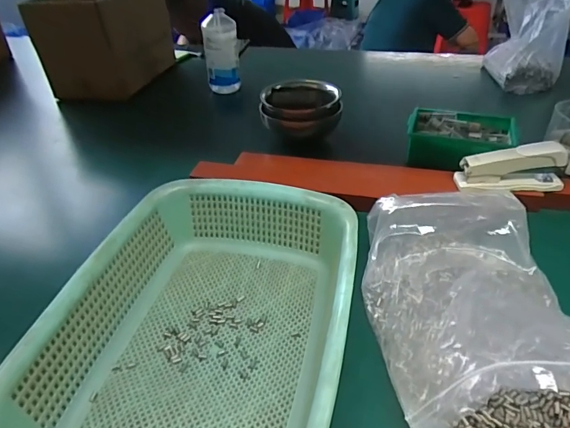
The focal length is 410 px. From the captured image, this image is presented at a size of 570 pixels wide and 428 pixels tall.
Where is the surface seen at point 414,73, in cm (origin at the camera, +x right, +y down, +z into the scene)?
(28.3, -30.7, 90.4)

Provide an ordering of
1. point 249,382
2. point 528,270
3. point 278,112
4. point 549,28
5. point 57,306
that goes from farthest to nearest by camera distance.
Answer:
point 549,28 > point 278,112 > point 528,270 > point 249,382 > point 57,306

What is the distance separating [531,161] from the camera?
49.2cm

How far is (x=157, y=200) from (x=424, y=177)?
42.3 cm

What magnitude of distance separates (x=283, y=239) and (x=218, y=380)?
0.526 ft

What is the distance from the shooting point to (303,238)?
0.441m

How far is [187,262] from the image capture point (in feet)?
1.467

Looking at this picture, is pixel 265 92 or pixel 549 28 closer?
pixel 265 92

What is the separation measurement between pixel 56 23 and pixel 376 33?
5.607ft

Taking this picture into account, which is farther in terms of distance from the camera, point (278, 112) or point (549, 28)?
point (549, 28)

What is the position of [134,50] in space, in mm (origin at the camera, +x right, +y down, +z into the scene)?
(-291, -316, 793)

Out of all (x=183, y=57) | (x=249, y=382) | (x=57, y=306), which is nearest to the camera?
(x=57, y=306)

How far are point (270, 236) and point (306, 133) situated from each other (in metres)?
0.265

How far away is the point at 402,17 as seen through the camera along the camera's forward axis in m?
2.015

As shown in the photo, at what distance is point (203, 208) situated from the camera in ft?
1.448

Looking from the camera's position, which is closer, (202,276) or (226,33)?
(202,276)

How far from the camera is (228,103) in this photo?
872 mm

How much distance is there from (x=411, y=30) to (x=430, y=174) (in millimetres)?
1680

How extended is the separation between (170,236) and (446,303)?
0.918ft

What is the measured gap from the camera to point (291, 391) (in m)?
0.334

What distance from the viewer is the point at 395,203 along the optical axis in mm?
415

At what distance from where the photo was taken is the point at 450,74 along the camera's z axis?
2.956ft

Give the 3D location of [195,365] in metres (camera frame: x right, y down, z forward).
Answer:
(-0.078, 0.130, 0.358)
